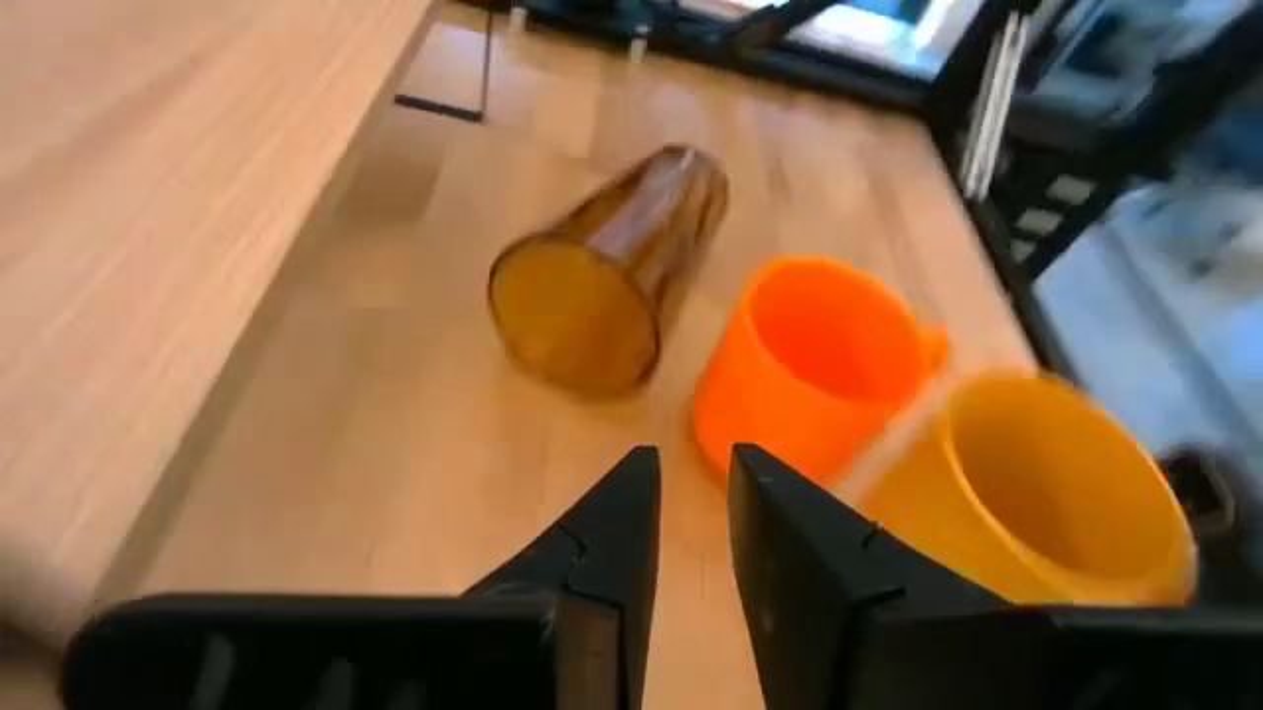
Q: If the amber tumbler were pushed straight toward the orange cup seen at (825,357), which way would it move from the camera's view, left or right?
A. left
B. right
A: B
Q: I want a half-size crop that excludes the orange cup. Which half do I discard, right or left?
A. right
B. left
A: A
